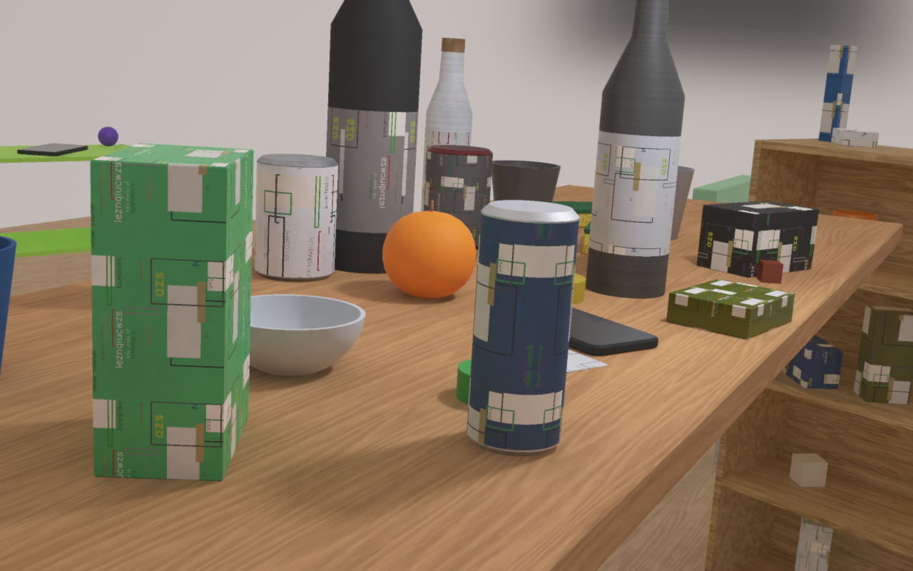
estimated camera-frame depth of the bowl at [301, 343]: 67cm.
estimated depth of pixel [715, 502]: 230cm.
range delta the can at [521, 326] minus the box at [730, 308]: -31cm.
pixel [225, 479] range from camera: 53cm.
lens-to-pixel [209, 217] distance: 50cm.
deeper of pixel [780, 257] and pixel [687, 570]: Pixel [687, 570].
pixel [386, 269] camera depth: 93cm.
